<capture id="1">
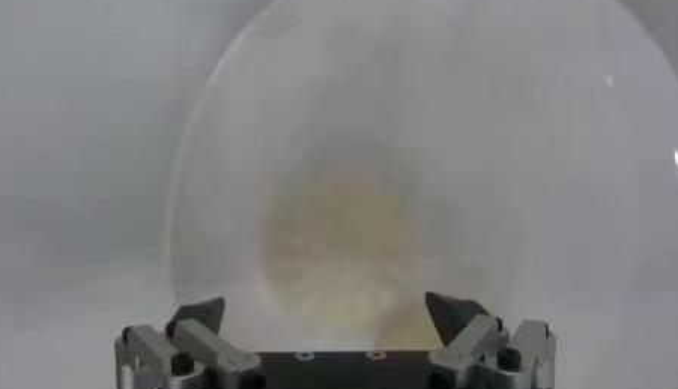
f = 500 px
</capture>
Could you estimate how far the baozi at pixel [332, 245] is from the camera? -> 27.0 cm
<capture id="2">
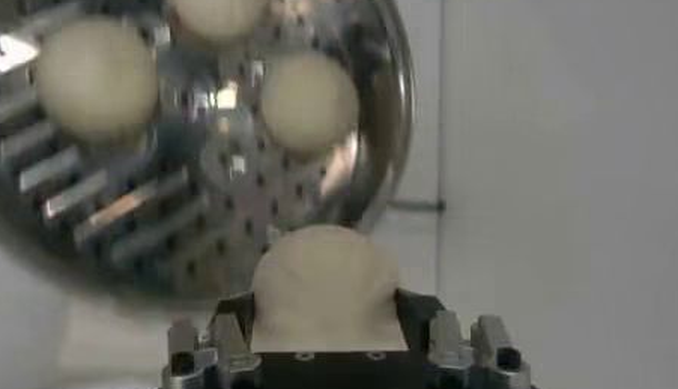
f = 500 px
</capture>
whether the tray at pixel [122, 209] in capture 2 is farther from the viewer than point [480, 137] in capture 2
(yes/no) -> no
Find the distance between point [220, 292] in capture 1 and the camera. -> 25.1 cm
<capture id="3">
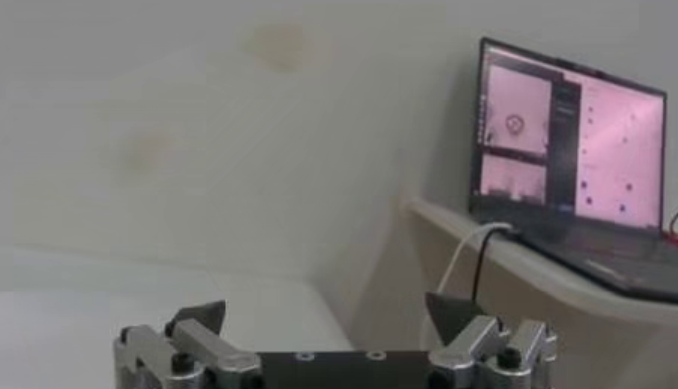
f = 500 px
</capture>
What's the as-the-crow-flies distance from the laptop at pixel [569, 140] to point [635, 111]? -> 15.3 cm
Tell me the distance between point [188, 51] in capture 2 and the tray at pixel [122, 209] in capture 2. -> 12.6 cm
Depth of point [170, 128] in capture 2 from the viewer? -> 34.9 cm
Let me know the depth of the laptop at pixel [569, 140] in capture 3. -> 76.0 cm
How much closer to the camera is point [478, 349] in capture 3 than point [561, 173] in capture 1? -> 13.7 cm
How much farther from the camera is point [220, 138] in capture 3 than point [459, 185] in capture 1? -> 37.1 cm
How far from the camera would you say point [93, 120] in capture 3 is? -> 60.1 cm
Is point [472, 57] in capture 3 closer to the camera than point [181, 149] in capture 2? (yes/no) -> no
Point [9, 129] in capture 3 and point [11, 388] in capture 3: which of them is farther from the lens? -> point [9, 129] in capture 3
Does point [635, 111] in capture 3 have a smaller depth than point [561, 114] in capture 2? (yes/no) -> no
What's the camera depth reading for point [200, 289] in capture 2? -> 34.4 cm
